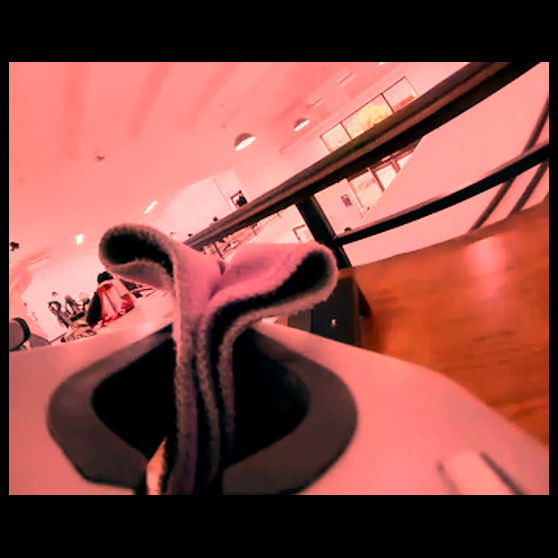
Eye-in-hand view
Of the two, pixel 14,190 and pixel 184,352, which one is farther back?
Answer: pixel 14,190
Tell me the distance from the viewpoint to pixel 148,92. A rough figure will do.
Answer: roughly 10ft
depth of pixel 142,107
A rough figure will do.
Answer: roughly 11ft
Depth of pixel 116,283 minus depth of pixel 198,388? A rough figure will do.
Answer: roughly 6ft
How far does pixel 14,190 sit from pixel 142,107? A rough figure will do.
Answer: roughly 11ft
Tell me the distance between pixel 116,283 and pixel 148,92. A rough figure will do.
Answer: roughly 12ft
